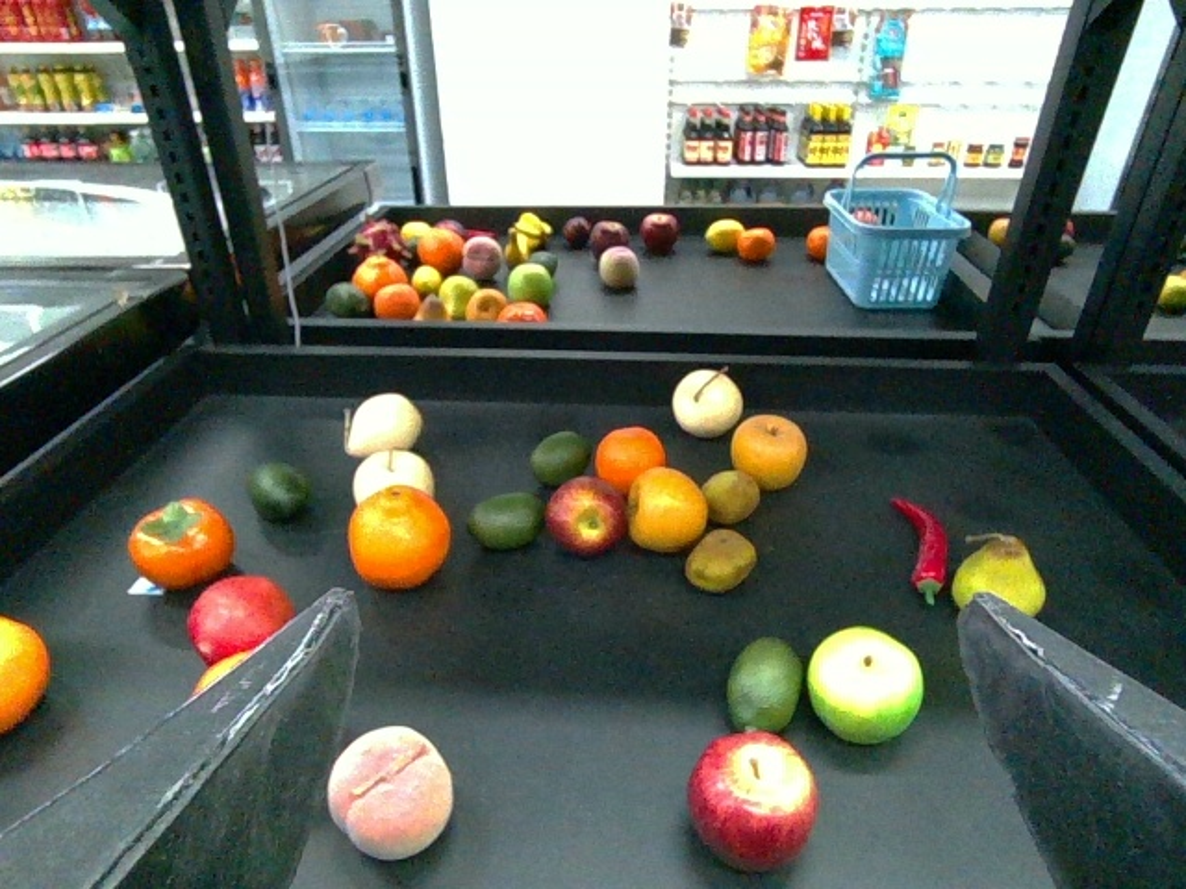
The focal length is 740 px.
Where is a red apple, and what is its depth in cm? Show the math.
Position in the image: (751, 786)
Opposite edges: (688, 801), (816, 801)
Apparent span = 816 − 688 = 128 px
Actual span ≈ 8.1 cm
Distance from the camera = focal length × actual span ÷ apparent span = 740 × 8.1 ÷ 128 = 46.8 cm
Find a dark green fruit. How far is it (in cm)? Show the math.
Position in the image: (508, 519)
Opposite edges: (467, 521), (542, 521)
Apparent span = 542 − 467 = 75 px
Actual span ≈ 7.6 cm
Distance from the camera = focal length × actual span ÷ apparent span = 740 × 7.6 ÷ 75 = 75.0 cm
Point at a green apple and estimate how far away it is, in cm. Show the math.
Position in the image: (862, 675)
Opposite edges: (833, 730), (894, 639)
Apparent span = √((894 − 833)² + (730 − 639)²) = 110 px
Actual span ≈ 8.5 cm
Distance from the camera = focal length × actual span ÷ apparent span = 740 × 8.5 ÷ 110 = 57.2 cm
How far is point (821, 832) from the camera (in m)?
0.499
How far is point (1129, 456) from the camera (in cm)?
82.1
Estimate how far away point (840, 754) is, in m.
0.552
